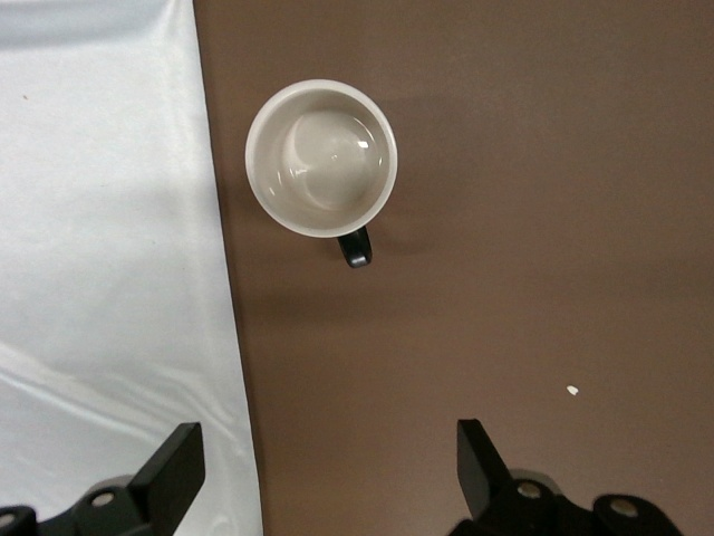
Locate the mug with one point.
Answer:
(322,158)

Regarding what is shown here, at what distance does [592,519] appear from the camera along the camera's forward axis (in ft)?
0.32

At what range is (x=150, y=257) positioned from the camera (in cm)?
34.2

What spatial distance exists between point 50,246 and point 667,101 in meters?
0.48

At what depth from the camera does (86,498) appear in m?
0.10

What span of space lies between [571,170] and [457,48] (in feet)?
0.41

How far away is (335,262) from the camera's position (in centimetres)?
34.8

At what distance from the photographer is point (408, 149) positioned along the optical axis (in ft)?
1.06

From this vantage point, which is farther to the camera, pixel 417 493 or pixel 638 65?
pixel 417 493

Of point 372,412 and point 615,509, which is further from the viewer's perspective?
point 372,412

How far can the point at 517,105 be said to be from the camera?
316 millimetres

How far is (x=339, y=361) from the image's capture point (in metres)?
0.37

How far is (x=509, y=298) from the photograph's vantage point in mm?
354

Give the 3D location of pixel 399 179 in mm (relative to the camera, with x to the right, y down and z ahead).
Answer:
(31, -69, 330)

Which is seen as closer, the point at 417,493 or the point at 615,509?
the point at 615,509

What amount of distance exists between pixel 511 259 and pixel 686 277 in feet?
0.47

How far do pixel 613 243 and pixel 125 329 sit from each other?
15.89 inches

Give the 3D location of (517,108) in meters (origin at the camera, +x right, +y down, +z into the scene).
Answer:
(0.116, -0.118, 0.316)
